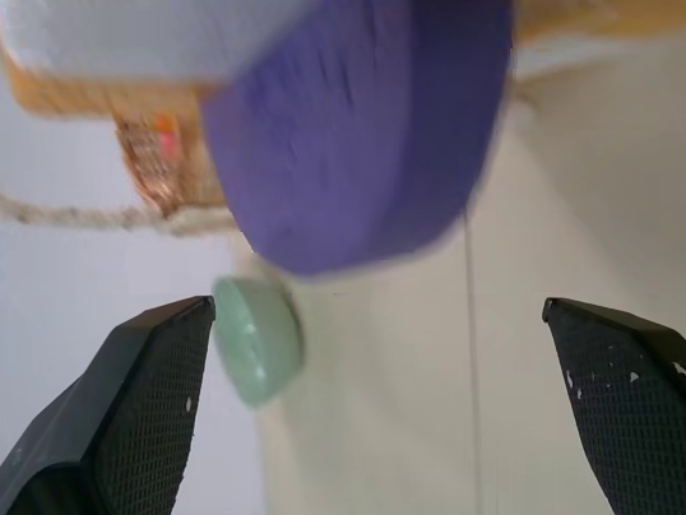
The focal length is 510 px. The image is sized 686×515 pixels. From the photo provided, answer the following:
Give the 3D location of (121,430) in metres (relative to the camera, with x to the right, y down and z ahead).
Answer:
(-0.028, 0.022, 0.062)

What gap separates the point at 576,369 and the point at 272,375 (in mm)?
384

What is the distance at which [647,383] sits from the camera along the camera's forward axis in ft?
0.24

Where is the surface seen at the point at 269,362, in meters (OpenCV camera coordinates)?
(-0.066, 0.095, 0.448)

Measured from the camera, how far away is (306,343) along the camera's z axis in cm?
46.2

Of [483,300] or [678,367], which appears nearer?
[678,367]

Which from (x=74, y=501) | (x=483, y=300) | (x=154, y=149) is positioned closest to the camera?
(x=74, y=501)

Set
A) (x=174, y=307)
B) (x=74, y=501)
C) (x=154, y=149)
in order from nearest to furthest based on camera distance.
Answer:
1. (x=74, y=501)
2. (x=174, y=307)
3. (x=154, y=149)

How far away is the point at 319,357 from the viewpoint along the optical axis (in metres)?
0.45

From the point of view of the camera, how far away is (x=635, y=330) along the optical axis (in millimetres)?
77

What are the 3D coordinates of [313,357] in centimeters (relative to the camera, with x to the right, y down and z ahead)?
(-2.8, 9.2, 45.7)

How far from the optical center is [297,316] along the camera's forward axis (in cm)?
46.8

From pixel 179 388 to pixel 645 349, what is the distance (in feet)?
0.24

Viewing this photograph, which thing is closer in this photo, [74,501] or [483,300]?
[74,501]

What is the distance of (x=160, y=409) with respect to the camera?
7.2 centimetres

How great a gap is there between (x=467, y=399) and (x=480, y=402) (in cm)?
1.0

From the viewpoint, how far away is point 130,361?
0.07 meters

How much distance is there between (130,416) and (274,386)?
0.41 metres

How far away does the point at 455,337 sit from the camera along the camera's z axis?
28.9cm

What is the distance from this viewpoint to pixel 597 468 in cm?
8.4
